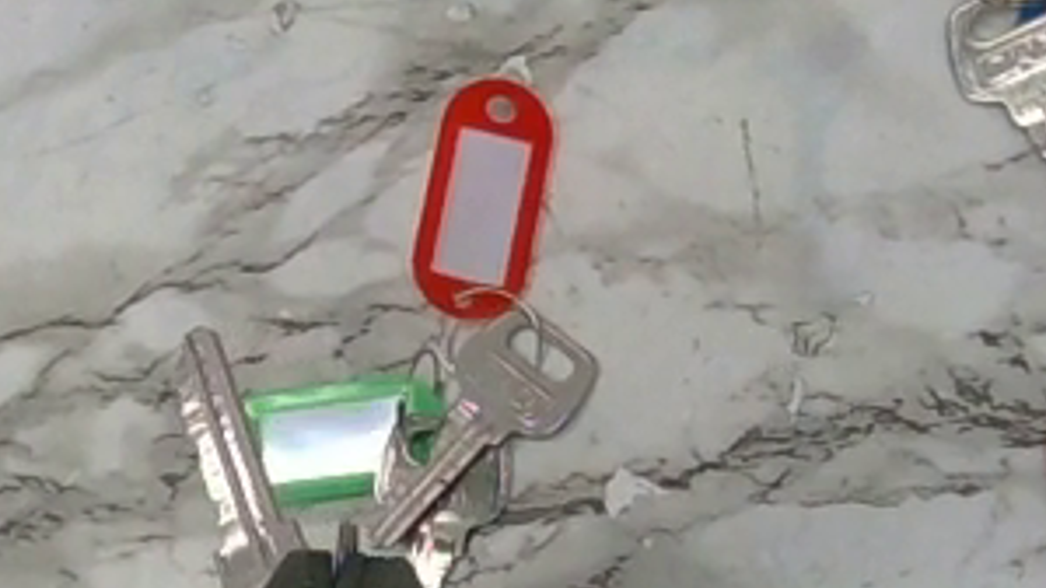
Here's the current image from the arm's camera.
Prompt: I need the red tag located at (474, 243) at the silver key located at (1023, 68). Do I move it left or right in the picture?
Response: right

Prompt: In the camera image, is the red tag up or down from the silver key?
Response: down

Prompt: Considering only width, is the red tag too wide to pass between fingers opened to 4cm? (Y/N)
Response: N

